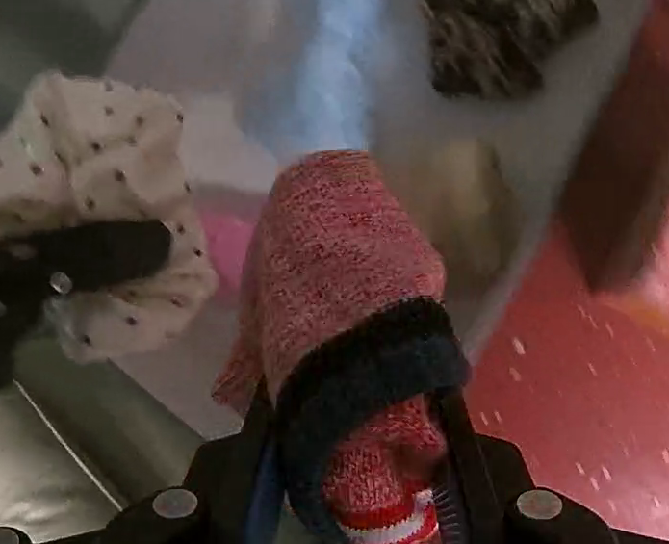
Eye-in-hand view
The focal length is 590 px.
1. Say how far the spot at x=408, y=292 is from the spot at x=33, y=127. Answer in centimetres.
Looks like 10.7 cm.
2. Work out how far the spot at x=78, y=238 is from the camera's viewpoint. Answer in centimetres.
I'd say 13.9 cm.
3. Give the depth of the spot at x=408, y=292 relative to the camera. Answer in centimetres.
It's roughly 9.5 cm from the lens.
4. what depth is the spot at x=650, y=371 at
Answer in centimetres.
Around 24.5 cm.
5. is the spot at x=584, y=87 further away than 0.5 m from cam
no
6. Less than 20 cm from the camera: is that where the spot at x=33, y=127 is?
yes
